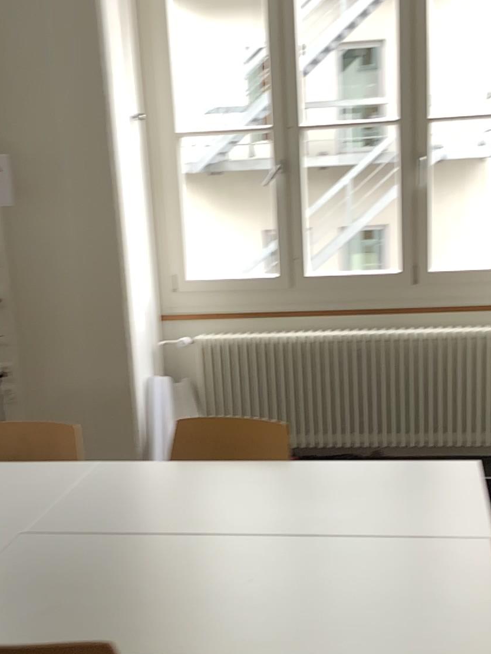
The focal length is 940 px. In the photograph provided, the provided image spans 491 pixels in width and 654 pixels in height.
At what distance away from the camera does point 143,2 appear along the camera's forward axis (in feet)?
15.2

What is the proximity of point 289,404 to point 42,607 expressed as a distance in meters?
2.90

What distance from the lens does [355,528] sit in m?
2.33

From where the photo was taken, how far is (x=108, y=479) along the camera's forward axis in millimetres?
2783

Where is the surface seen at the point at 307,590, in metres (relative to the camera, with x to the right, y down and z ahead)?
(0.13, 0.57, 2.00)

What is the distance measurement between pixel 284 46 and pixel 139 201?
3.38 feet

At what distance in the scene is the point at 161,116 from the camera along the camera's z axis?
15.7ft

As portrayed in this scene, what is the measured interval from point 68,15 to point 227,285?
1.50 m

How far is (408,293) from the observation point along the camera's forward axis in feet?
15.6

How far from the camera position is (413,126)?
4.61 meters

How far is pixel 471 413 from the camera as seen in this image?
4.65 m

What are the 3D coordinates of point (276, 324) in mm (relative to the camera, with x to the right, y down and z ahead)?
(159, -9, 4816)

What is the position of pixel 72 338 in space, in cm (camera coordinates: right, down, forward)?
(-81, 5, 447)

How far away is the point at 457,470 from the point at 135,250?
2324 millimetres

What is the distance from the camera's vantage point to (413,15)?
452 centimetres

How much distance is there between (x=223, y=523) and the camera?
2.42 metres
